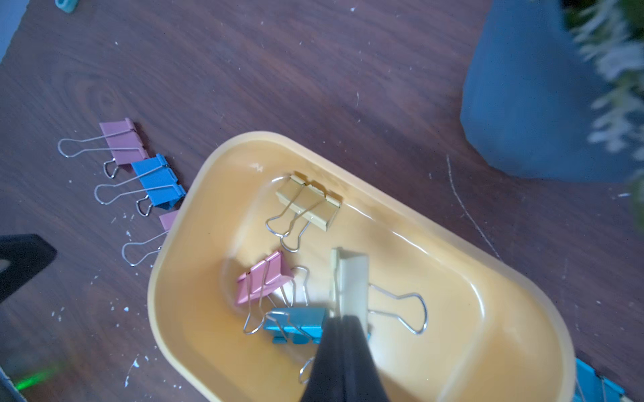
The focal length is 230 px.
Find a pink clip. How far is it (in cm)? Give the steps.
Pixel: (280, 275)
Opposite edges: (237, 294), (286, 264)
Span in the image = √((286 - 237)² + (294 - 264)²) = 57 px
True span ≈ 5.1 cm
Distance = focal length × true span / span in the image = 230 × 5.1 / 57 = 20.6 cm
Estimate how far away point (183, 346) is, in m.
0.161
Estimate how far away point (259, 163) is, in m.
0.185
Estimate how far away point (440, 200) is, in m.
0.192
